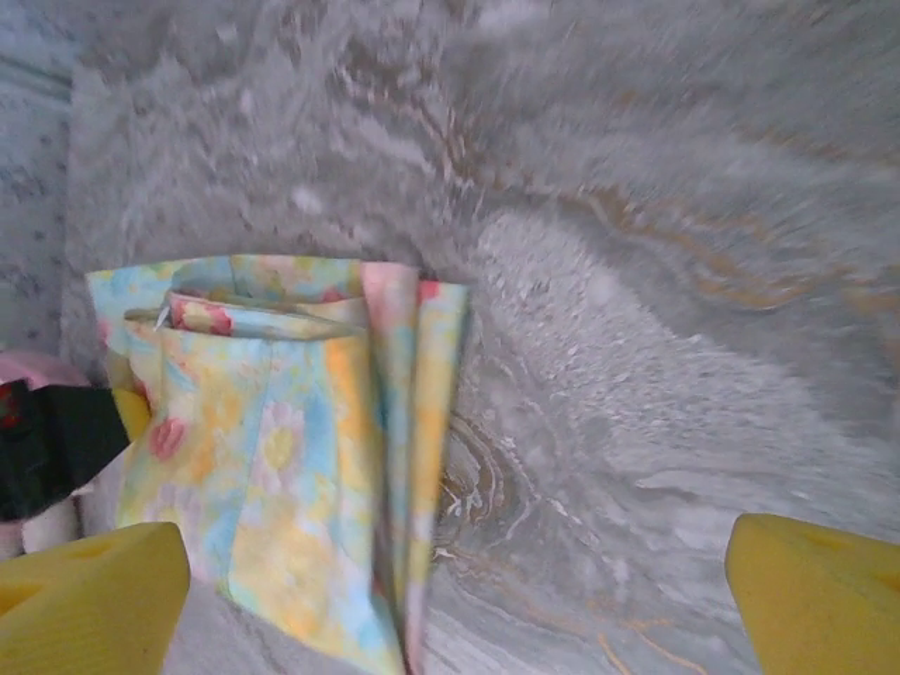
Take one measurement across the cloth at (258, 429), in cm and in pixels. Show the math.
True span: about 19.1 cm
Edge pixels: (237, 601), (281, 256)
Span in the image = sqrt((281 - 237)^2 + (601 - 256)^2) = 348 px
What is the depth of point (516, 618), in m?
0.227
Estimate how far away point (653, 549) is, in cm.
19.5
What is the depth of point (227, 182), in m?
0.392
